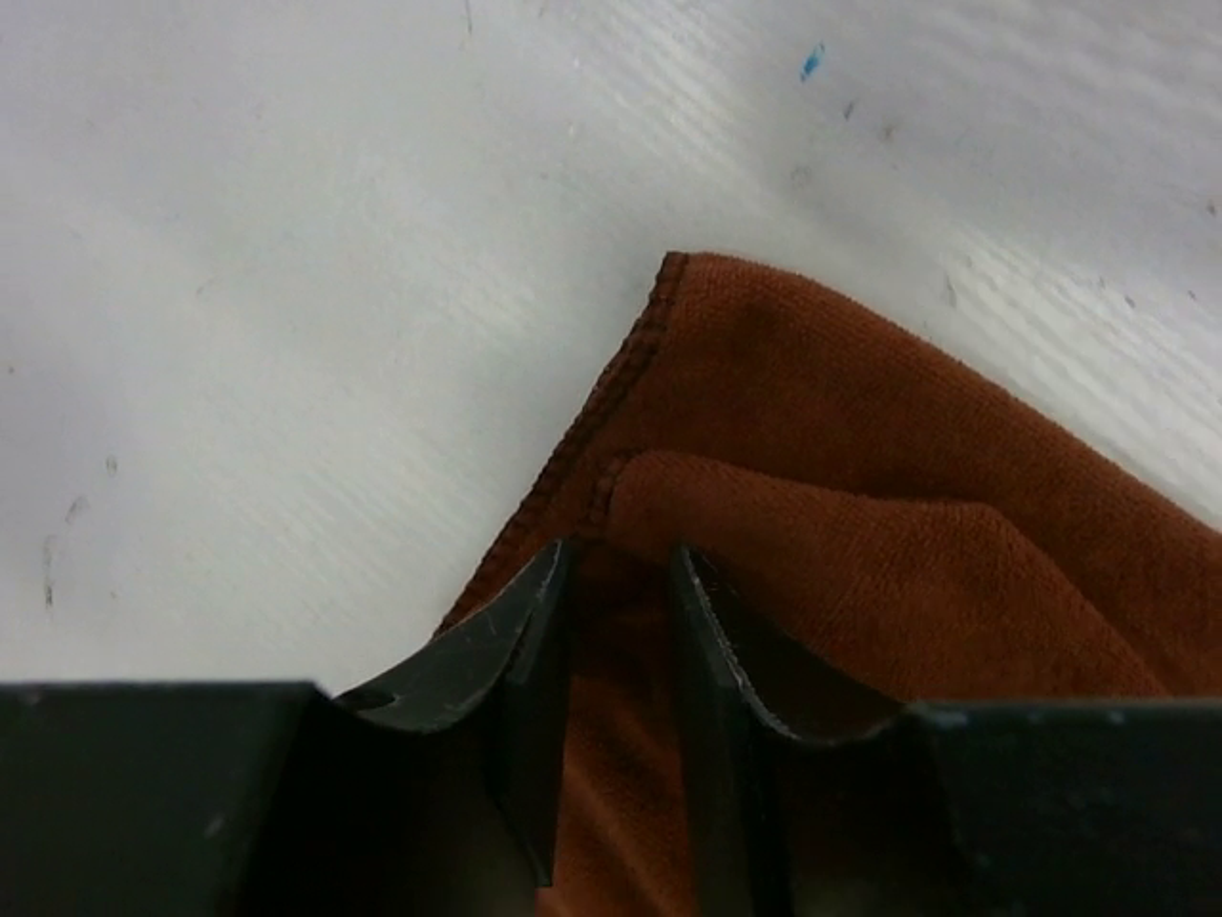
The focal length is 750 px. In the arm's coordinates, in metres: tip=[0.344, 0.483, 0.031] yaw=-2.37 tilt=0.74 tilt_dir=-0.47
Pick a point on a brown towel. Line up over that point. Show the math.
Brown towel: pixel (892, 507)
Where the gripper would land: (619, 560)
Gap right in the picture ≈ 0.051 m
Gap up in the picture ≈ 0.014 m
Picture right, in the arm's axes = (cos(yaw), sin(yaw)) = (cos(-2.37), sin(-2.37)) = (-0.717, -0.697)
Picture up, in the arm's axes = (-sin(yaw), cos(yaw)) = (0.697, -0.717)
Move = gap right × picture right + gap up × picture up = 0.051 × (-0.717, -0.697) + 0.014 × (0.697, -0.717) = (-0.027, -0.046) m
Target = tip + move = (0.344, 0.483) + (-0.027, -0.046) = (0.317, 0.437) m
Length of the move = √((-0.027)² + (-0.046)²) = 0.053 m
Already lined up (within 0.02 m)? 0.053 ≥ 0.02, so no
